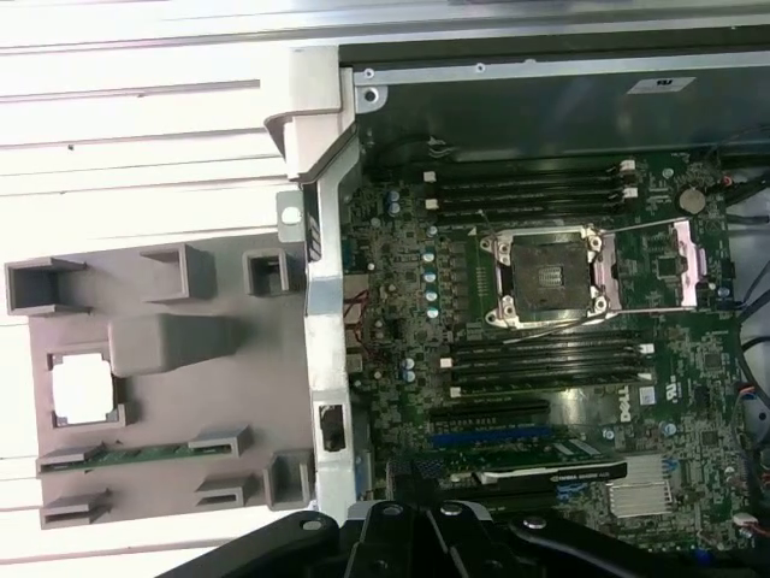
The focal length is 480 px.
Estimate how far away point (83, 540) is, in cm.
36.5
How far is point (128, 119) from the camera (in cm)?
38.0
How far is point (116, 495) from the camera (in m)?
0.36
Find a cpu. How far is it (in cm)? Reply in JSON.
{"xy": [88, 388], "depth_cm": 34.9}
